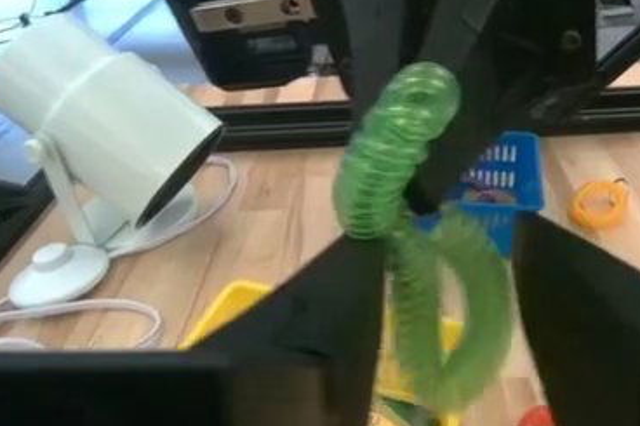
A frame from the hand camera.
In the photo, is the blue bin near (506,169) further right or further left than the yellow bin near (235,292)?
Answer:
Right
Using the yellow bin near (235,292) as the baseline, is the blue bin near (506,169) closer to the camera or farther from it?
Answer:
Farther
To put the blue bin near (506,169) at the yellow bin near (235,292), which way in the frame must it move? Answer with up or down.
Answer:
Down
